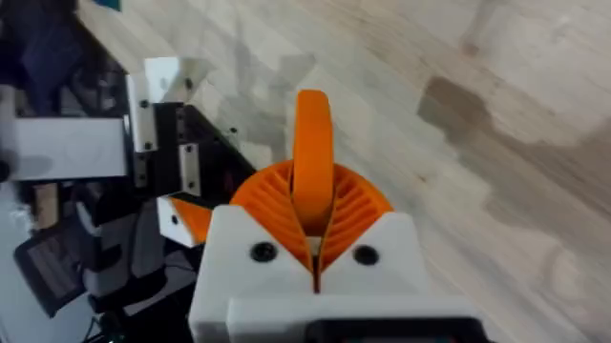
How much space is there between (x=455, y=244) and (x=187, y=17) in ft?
1.663

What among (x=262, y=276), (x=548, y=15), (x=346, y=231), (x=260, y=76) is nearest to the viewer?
(x=262, y=276)

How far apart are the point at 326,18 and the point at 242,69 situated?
0.158 meters

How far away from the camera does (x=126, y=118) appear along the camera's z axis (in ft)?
1.104

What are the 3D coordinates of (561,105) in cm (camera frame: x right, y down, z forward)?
(20.3, -4.9, 28.1)

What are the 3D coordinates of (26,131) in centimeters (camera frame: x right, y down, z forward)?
(-24.5, -3.0, 30.2)

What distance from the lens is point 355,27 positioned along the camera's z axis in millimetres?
379

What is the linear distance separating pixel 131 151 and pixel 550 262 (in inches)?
15.71

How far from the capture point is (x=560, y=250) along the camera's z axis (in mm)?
301

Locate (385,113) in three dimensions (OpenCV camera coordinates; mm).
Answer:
(82, -57, 378)

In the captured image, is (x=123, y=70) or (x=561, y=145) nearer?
(x=561, y=145)

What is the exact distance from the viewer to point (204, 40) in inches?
21.22

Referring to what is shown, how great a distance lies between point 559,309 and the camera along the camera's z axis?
0.310m

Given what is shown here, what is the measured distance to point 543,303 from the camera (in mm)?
317

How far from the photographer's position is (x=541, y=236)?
30.8 cm

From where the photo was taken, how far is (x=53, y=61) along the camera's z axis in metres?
0.931

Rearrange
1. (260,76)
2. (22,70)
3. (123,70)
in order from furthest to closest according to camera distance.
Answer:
(22,70) → (123,70) → (260,76)

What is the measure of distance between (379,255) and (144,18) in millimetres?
662

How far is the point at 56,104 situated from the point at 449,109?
1.089 meters

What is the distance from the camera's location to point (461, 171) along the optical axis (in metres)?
0.340

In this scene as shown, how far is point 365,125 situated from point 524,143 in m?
0.157

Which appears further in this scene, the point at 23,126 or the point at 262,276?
the point at 23,126

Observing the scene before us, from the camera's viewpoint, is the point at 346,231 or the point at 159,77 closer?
the point at 346,231
